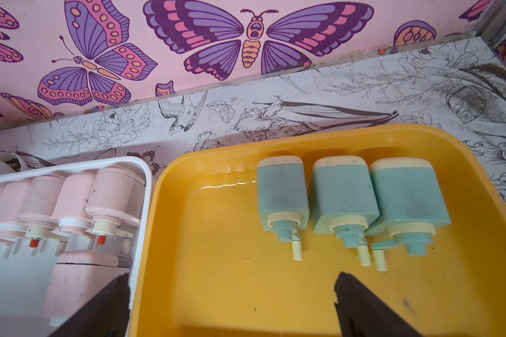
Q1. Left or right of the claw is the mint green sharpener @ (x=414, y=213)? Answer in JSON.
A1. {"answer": "right"}

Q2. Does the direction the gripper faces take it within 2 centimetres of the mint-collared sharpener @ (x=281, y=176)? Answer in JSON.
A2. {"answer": false}

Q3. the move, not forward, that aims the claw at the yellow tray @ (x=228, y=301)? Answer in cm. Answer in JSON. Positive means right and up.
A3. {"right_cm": -0.7, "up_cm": -17.4}

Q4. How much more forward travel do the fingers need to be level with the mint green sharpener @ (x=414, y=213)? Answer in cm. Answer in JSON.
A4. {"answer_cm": 9.4}

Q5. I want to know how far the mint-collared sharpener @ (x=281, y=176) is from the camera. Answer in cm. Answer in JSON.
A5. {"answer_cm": 23.7}

